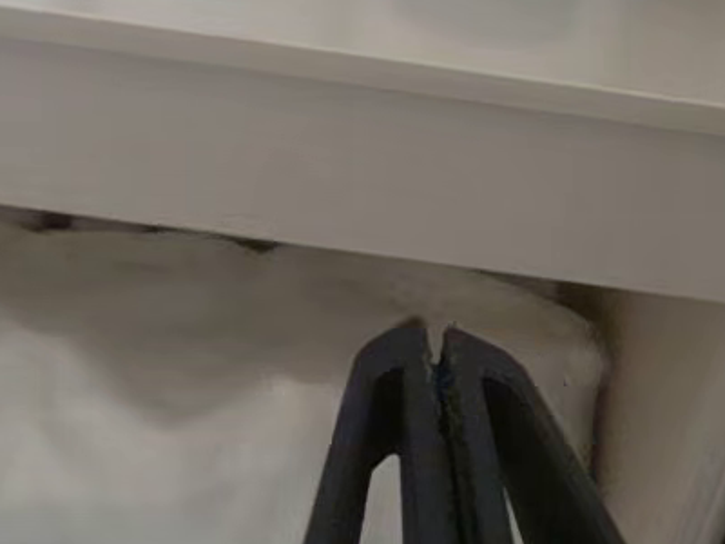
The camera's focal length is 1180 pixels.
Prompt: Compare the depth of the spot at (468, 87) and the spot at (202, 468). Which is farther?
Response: the spot at (202, 468)

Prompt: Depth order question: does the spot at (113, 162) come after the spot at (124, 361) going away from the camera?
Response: no

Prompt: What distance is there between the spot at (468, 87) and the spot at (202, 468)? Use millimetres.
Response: 361 millimetres

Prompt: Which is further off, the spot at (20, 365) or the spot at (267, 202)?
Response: the spot at (20, 365)

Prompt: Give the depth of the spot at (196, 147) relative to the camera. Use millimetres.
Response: 582 millimetres

